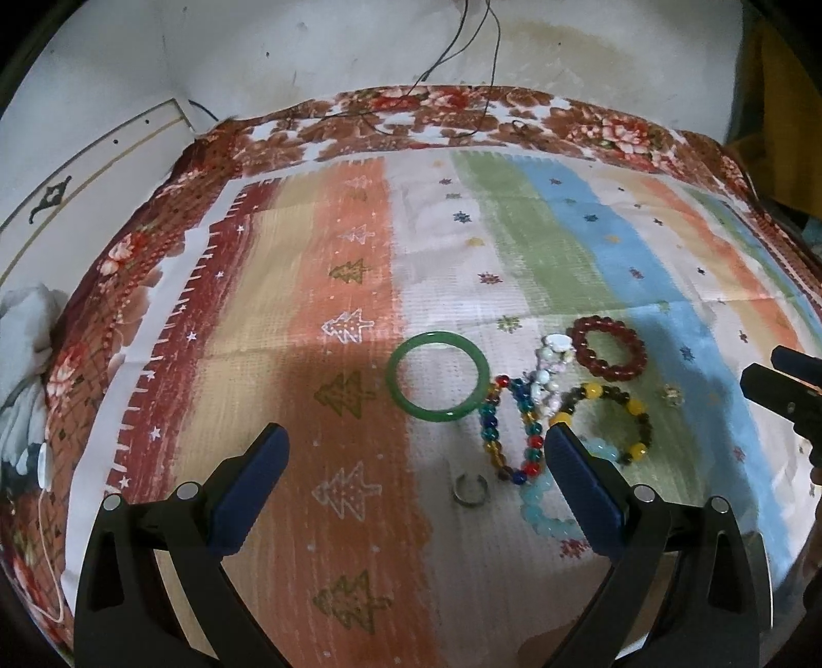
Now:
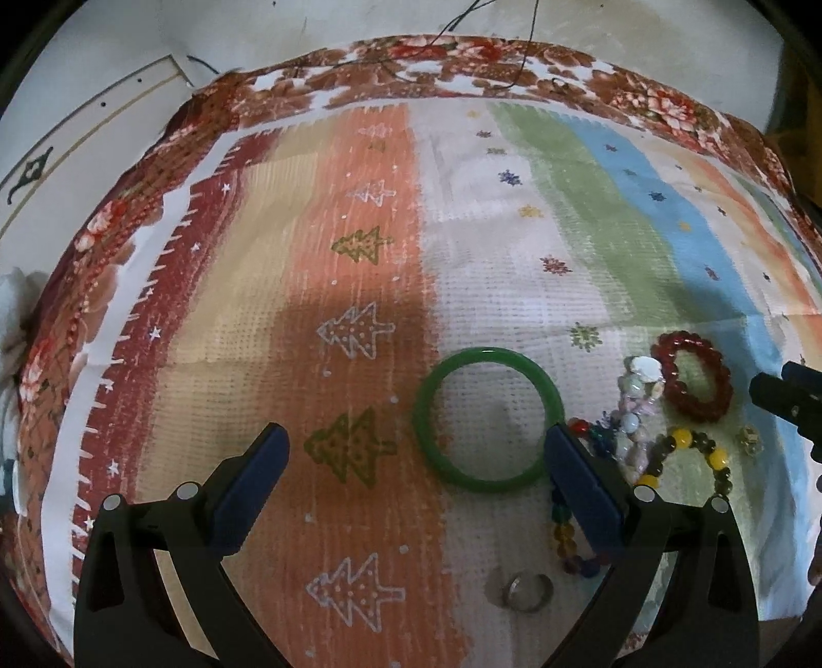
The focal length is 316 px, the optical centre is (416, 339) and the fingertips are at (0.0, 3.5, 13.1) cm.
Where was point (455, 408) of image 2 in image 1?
[415, 371]
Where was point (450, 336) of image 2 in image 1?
[411, 327]
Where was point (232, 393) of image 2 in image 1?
[260, 368]
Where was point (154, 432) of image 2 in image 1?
[194, 402]
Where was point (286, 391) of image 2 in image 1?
[300, 364]
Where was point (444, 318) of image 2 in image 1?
[406, 316]
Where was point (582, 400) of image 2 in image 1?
[505, 364]
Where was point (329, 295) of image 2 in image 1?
[328, 305]
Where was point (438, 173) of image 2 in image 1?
[407, 217]
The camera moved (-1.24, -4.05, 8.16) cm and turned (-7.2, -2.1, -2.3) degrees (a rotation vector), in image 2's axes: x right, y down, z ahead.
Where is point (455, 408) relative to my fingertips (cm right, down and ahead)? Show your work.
Same point in image 1: (415, 371)
Lens distortion: small
Corrected for the turn = (415, 371) rotated by (7.2, 2.1, 2.3) degrees = (426, 331)
Parallax in y = 331 − 408 = -77 px
Pixels from centre = 331 − 339 = -8 px
Depth = (focal length × move down − pixels from centre × move ahead) / parallax = (316 × (-4.05) − (-8) × 8.16) / (-77) = (-1279.8 − (-65.28)) / (-77) = -1214.52 / (-77) = 15.8 cm
Right of the camera = (x − centre x) × depth / focal length = (455 − 416) × 15.8 / 316 = 2.0 cm
Down from the camera = (y − centre y) × depth / focal length = (408 − 339) × 15.8 / 316 = 3.5 cm
From the fingertips = (right, down, depth) − fingertips = (2.0, 3.5, 15.8) − (0.0, 3.5, 13.1) = (2.0, 0.0, 2.7) cm
Would closing now pinch that exact spot? no
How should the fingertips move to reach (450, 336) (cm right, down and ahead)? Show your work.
Same point in image 1: (411, 327)
Lens distortion: small
Corrected for the turn = (411, 327) rotated by (7.2, 2.1, 2.3) degrees = (424, 287)
Parallax in y = 287 − 336 = -49 px
Pixels from centre = 287 − 339 = -52 px
Depth = (focal length × move down − pixels from centre × move ahead) / parallax = (316 × (-4.05) − (-52) × 8.16) / (-49) = (-1279.8 − (-424.32)) / (-49) = -855.48 / (-49) = 17.5 cm
Right of the camera = (x − centre x) × depth / focal length = (450 − 416) × 17.5 / 316 = 1.9 cm
Down from the camera = (y − centre y) × depth / focal length = (336 − 339) × 17.5 / 316 = -0.2 cm
From the fingertips = (right, down, depth) − fingertips = (1.9, -0.2, 17.5) − (0.0, 3.5, 13.1) = (1.9, -3.7, 4.4) cm
Would closing now pinch that exact spot? no
